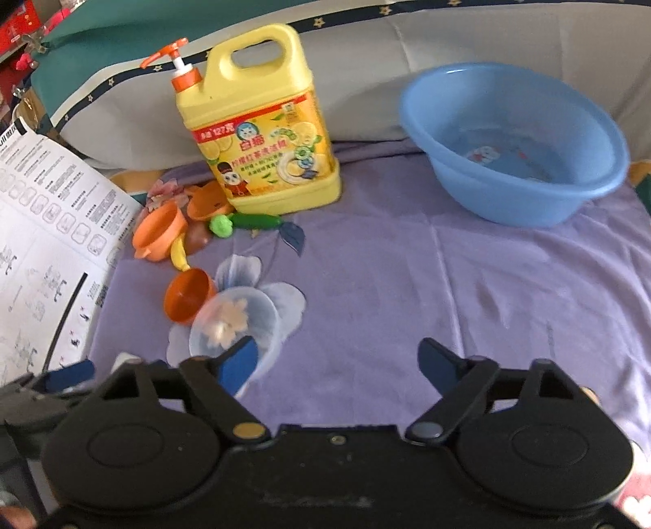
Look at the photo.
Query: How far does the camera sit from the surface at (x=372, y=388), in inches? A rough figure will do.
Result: About 9 in.
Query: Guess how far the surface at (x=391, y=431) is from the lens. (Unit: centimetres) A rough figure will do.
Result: It's roughly 5 cm from the lens.
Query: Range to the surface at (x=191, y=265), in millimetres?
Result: It's about 365 mm away.
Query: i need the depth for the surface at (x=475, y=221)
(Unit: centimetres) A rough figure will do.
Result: About 30 cm from the camera.
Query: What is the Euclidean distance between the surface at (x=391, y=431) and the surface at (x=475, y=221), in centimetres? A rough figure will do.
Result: That's roughly 29 cm.
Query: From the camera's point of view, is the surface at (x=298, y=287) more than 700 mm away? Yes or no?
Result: No
